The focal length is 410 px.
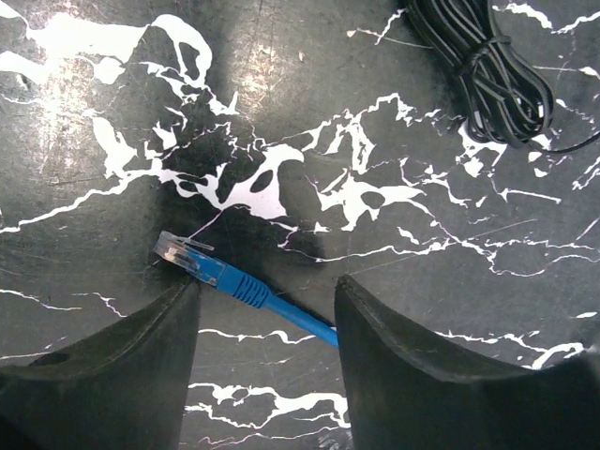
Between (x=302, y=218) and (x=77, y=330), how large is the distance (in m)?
0.094

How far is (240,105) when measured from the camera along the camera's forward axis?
13.1 cm

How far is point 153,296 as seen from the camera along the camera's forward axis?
5.82 inches

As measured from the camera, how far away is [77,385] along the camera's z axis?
0.169 ft

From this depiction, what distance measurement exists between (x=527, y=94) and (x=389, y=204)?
0.056m

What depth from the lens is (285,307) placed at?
15.9cm

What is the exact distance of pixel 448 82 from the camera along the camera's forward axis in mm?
145

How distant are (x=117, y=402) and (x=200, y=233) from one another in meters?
0.083

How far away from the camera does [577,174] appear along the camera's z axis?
173 millimetres

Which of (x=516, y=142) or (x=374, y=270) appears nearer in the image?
(x=516, y=142)

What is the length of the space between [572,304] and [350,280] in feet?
0.418

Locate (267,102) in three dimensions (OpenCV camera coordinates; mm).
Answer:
(-11, -40, 133)

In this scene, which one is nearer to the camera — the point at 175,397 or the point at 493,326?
the point at 175,397

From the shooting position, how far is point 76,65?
0.116 m

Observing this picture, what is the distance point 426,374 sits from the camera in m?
0.061

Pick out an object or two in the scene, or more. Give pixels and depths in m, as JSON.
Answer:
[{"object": "glossy table", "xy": [14, 141], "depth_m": 0.119}]

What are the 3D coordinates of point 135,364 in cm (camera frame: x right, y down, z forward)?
(-3.1, 2.6, 7.4)

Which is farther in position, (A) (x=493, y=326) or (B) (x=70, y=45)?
(A) (x=493, y=326)
